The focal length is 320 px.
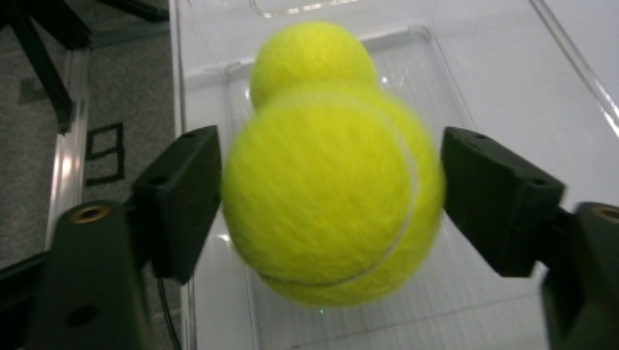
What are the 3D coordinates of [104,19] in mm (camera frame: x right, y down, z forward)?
(-777, -590, 1190)

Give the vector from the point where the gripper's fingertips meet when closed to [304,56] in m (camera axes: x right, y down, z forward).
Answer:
(-0.007, -0.044, 0.020)

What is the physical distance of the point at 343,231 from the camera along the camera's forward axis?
0.08m

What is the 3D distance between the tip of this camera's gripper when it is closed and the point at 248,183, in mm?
30

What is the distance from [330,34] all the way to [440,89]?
0.349 feet

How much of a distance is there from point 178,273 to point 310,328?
0.10 m

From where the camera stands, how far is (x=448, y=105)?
0.664 ft

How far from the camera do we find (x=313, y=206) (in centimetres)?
8.0

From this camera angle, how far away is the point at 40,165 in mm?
986

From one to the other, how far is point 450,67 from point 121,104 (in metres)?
1.11

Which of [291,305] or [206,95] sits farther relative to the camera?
[206,95]

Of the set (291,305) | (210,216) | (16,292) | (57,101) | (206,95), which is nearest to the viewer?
(16,292)

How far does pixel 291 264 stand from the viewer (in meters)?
0.08

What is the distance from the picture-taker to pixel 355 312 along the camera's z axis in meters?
0.16

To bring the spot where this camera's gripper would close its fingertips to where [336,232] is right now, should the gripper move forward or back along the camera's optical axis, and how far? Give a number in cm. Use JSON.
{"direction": "back", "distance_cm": 2.8}

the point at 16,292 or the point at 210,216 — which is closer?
the point at 16,292

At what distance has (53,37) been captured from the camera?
1099mm

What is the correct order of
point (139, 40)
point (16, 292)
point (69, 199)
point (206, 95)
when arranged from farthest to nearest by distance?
point (139, 40), point (69, 199), point (206, 95), point (16, 292)

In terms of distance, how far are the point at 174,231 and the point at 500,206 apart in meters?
0.08

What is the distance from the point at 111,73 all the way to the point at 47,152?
333mm

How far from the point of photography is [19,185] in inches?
38.04

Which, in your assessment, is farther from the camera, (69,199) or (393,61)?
(69,199)

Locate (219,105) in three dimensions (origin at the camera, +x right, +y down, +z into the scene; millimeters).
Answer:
(-60, -47, 212)

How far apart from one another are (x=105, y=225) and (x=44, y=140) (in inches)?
49.57

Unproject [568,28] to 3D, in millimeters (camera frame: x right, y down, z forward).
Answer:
(183, -104, 222)

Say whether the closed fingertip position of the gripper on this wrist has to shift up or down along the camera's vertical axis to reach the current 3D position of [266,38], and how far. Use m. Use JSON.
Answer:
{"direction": "up", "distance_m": 0.095}

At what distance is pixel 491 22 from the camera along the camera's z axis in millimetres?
228
